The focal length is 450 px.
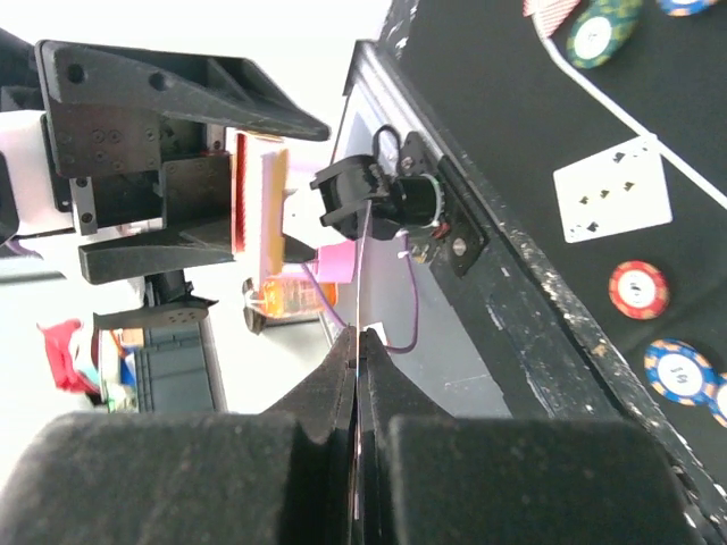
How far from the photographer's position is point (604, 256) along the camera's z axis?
0.351 metres

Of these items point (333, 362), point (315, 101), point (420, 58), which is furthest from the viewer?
point (315, 101)

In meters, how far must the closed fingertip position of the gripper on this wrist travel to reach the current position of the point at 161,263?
0.150

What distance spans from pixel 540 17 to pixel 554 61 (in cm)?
4.3

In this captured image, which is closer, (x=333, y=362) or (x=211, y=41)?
(x=333, y=362)

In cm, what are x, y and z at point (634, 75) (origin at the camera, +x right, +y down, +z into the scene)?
(19.1, -14.3, 31.1)

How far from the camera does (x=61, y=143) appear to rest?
0.676 ft

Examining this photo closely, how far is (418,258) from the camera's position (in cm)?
60.9

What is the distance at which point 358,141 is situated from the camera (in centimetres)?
74.3

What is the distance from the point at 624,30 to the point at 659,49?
0.089 ft

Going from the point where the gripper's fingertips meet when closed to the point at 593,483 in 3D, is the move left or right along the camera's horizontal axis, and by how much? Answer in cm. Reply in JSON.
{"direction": "right", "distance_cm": 1.7}

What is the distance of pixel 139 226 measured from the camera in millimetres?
269

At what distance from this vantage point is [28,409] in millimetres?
2163

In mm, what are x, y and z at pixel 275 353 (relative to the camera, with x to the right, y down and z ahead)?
(-480, 415, 2414)

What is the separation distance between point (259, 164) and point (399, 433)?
16.6cm

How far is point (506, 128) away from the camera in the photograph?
43.2 cm

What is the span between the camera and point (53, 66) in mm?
182

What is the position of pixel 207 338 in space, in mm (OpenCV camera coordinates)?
(-854, 337, 2422)

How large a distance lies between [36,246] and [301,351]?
2.152 metres

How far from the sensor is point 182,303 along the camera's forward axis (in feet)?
1.735

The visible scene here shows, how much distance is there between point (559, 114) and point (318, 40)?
428 millimetres

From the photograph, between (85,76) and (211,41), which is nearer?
(85,76)

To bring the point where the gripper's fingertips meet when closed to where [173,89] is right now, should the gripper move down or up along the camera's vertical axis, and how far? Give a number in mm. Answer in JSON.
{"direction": "up", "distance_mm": 106}

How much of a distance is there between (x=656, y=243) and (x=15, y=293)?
3.161 m

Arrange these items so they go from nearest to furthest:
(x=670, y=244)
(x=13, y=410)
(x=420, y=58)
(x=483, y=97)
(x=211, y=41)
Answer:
(x=670, y=244)
(x=483, y=97)
(x=420, y=58)
(x=211, y=41)
(x=13, y=410)

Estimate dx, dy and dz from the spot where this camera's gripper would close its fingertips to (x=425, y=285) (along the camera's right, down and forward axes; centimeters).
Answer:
(8.5, -0.8, 45.6)
